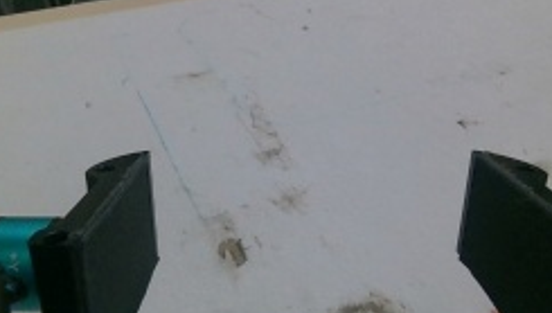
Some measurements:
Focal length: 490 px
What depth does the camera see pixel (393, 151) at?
27.6 cm

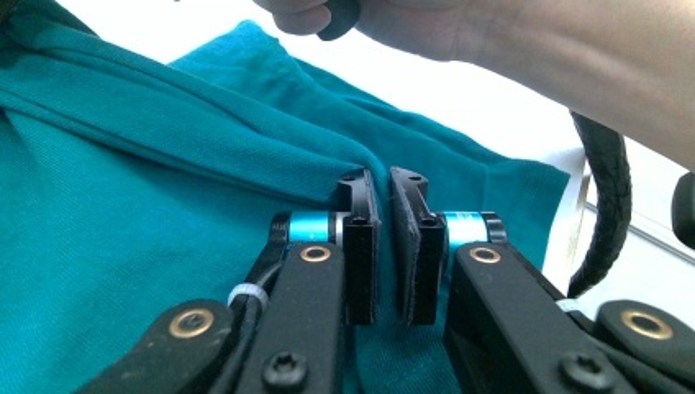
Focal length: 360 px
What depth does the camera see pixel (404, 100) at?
22.6 cm

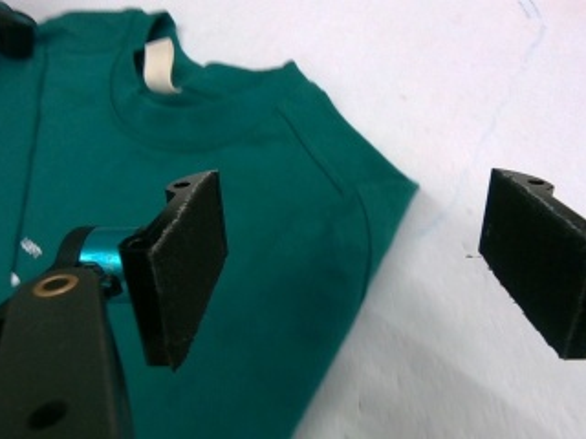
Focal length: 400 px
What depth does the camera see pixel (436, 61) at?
20.1 cm

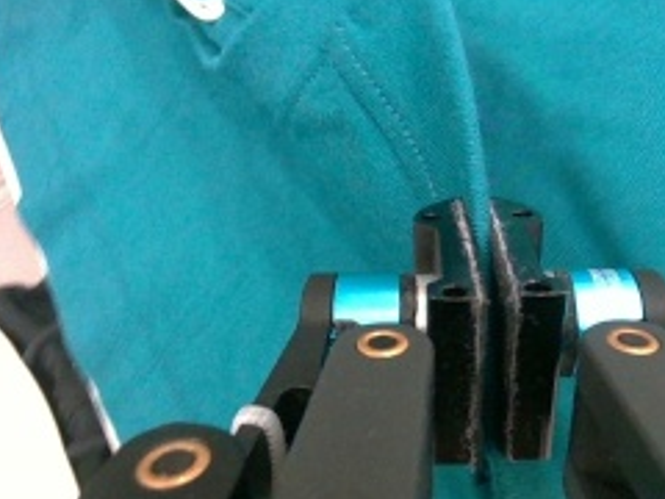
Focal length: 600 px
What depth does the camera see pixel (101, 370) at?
18.6 cm

